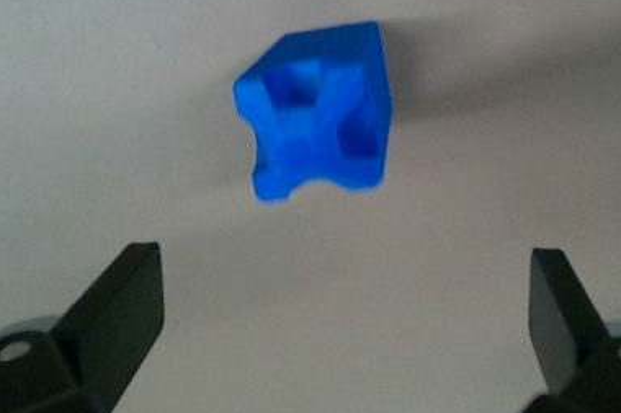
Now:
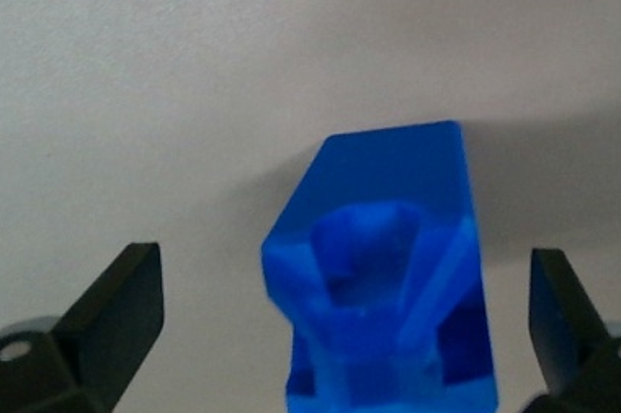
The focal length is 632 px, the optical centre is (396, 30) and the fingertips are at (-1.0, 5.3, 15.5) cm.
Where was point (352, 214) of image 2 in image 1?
[291, 68]
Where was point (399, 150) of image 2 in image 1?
[330, 38]
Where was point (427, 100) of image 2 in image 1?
[356, 7]
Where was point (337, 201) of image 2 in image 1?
[281, 60]
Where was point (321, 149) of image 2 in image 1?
[276, 42]
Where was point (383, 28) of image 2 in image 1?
out of view
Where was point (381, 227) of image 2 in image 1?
[309, 75]
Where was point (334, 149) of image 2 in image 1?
[285, 40]
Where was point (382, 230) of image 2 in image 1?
[309, 77]
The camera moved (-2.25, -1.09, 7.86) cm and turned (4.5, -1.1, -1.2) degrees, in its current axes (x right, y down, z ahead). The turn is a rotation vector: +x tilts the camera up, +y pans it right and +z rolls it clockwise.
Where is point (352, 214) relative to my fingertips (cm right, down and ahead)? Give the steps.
In image 1: (291, 68)
Lens distortion: small
Without the rotation = (291, 68) rotated by (-4.5, 1.1, 1.2) degrees = (301, 116)
Parallax in y = 116 - 214 = -98 px
Pixels from centre = 116 - 30 = 86 px
Depth = (focal length * move down - pixels from centre * move ahead) / parallax = (632 * (-1.09) - 86 * 7.86) / (-98) = (-688.88 - 675.96) / (-98) = -1364.84 / (-98) = 13.9 cm
Right of the camera = (x - centre x) * depth / focal length = (352 - 396) * 13.9 / 632 = -1.0 cm
Down from the camera = (y - centre y) * depth / focal length = (214 - 30) * 13.9 / 632 = 4.0 cm
Offset = (right, down, depth) - fingertips = (-1.0, 4.0, 13.9) - (-1.0, 5.3, 15.5) = (0.0, -1.3, -1.6) cm
Is that point where the fingertips would close? maybe
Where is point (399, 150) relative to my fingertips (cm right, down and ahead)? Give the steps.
In image 1: (330, 38)
Lens distortion: small
Without the rotation = (330, 38) rotated by (-4.5, 1.1, 1.2) degrees = (341, 86)
Parallax in y = 86 - 150 = -64 px
Pixels from centre = 86 - 30 = 56 px
Depth = (focal length * move down - pixels from centre * move ahead) / parallax = (632 * (-1.09) - 56 * 7.86) / (-64) = (-688.88 - 440.16) / (-64) = -1129.04 / (-64) = 17.6 cm
Right of the camera = (x - centre x) * depth / focal length = (399 - 396) * 17.6 / 632 = 0.1 cm
Down from the camera = (y - centre y) * depth / focal length = (150 - 30) * 17.6 / 632 = 3.3 cm
Offset = (right, down, depth) - fingertips = (0.1, 3.3, 17.6) - (-1.0, 5.3, 15.5) = (1.1, -2.0, 2.1) cm
Is that point where the fingertips would close? no
